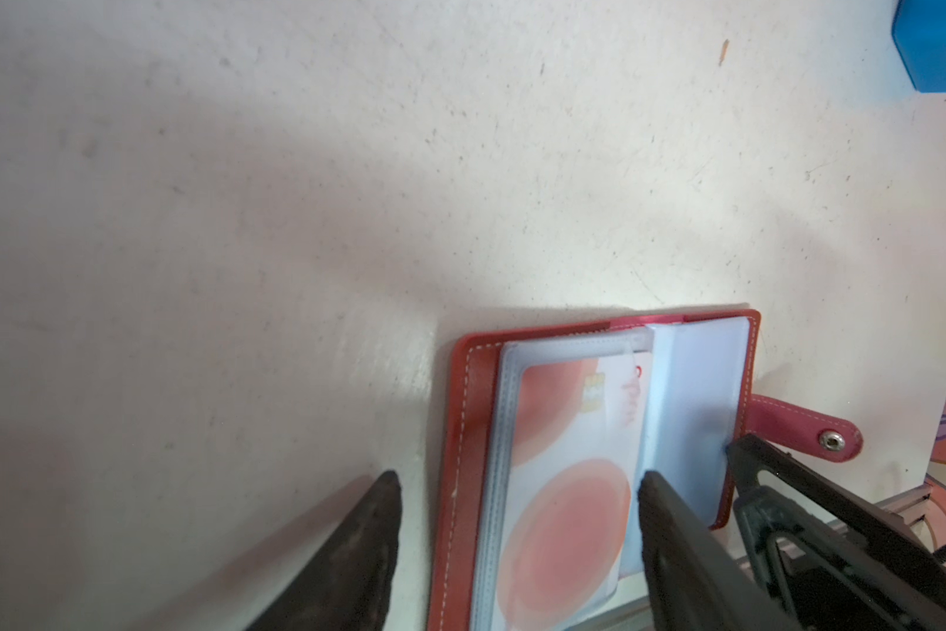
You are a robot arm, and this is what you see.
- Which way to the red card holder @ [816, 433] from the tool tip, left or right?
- Right.
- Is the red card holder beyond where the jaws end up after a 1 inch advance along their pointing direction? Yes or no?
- Yes.
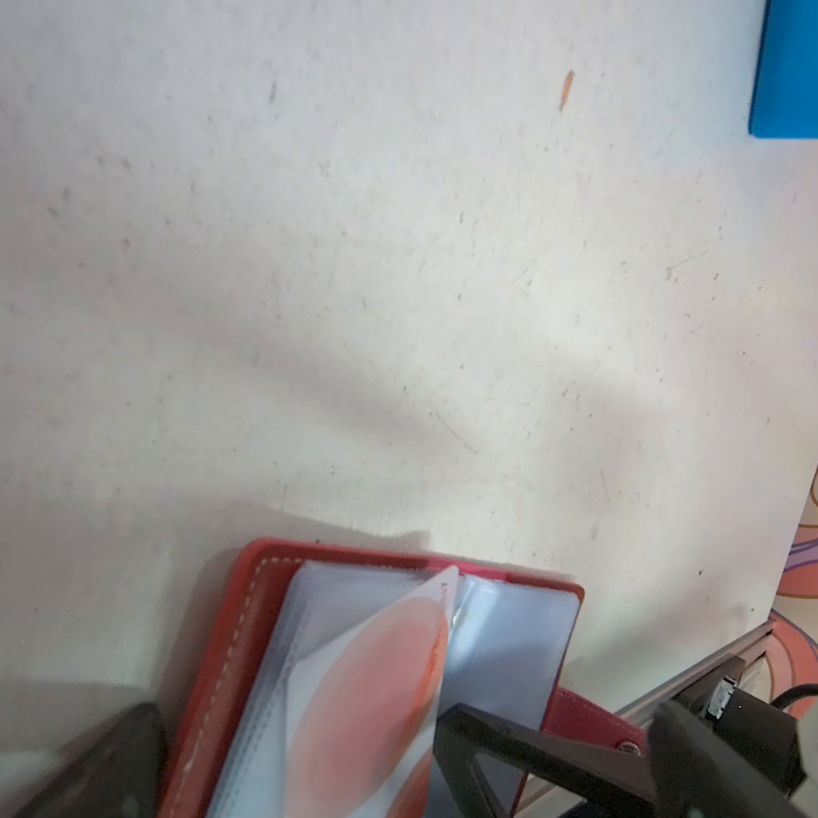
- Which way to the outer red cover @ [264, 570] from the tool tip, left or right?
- Left.
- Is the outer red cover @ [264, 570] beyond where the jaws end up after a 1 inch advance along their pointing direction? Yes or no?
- No.
